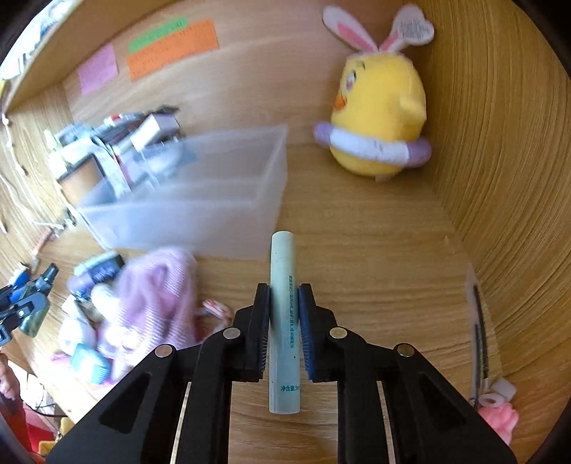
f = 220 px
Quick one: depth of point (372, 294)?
16.7 cm from the camera.
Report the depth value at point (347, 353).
Roughly 6.5 cm from the viewpoint.
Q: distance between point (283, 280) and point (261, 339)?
Straight line: 4.5 cm.
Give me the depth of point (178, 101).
Approximately 33.8 cm.
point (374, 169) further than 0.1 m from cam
Yes.
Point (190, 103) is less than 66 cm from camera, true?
Yes.
